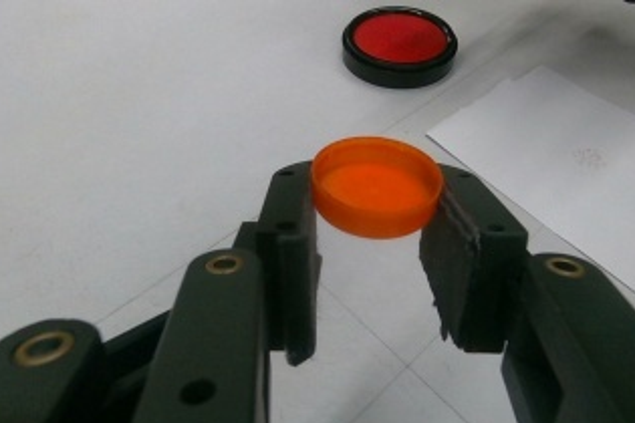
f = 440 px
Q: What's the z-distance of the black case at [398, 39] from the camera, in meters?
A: The camera is 0.260 m from the black case at [398, 39].
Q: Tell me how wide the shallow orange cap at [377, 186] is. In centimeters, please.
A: About 3.1 cm across.
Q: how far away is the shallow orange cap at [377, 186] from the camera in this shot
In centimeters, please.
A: Estimated at 10.9 cm.
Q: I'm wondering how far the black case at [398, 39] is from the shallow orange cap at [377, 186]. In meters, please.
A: ~0.187 m
